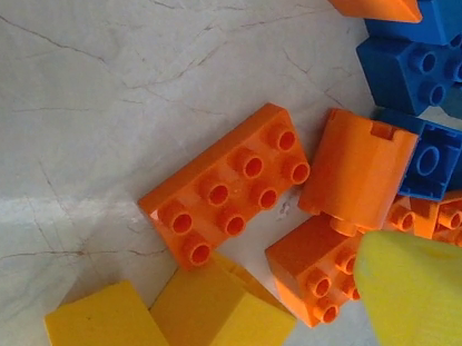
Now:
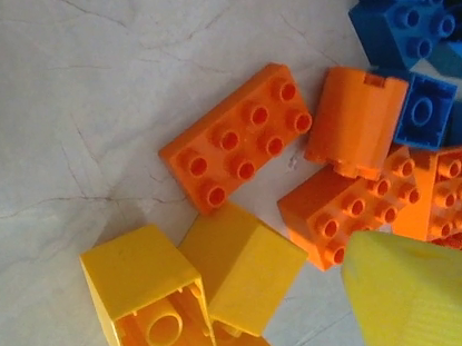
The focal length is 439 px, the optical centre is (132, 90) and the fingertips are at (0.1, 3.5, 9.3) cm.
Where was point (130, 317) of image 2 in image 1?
out of view
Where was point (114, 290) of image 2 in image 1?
out of view
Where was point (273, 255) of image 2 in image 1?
[259, 325]
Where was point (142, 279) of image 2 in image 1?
out of view
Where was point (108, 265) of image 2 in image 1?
[74, 334]
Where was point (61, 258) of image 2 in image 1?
[23, 318]
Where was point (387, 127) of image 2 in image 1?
[392, 182]
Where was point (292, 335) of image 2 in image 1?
out of view
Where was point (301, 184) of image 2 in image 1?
[292, 230]
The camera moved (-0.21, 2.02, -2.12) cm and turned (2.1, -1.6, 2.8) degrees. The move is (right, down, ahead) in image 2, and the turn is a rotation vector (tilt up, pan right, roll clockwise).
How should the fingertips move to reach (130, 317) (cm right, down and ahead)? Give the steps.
Match in image 1: out of view, so can't triangulate
Depth by eye: about 14.0 cm
Right of the camera = (x - centre x) * depth / focal length = (130 - 132) * 14.0 / 439 = -0.1 cm
Down from the camera = (y - centre y) * depth / focal length = (317 - 90) * 14.0 / 439 = 7.2 cm
From the fingertips = (right, down, depth) - fingertips = (-0.1, 7.2, 14.0) - (0.1, 3.5, 9.3) = (-0.2, 3.7, 4.7) cm
Between the fingers? no
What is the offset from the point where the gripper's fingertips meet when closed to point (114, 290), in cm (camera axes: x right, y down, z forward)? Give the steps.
Match in image 1: out of view, so can't triangulate
Depth by eye: about 14.2 cm
Right of the camera = (x - centre x) * depth / focal length = (114 - 132) * 14.2 / 439 = -0.6 cm
Down from the camera = (y - centre y) * depth / focal length = (290 - 90) * 14.2 / 439 = 6.5 cm
From the fingertips = (right, down, depth) - fingertips = (-0.6, 6.5, 14.2) - (0.1, 3.5, 9.3) = (-0.7, 3.0, 4.9) cm
Between the fingers? no
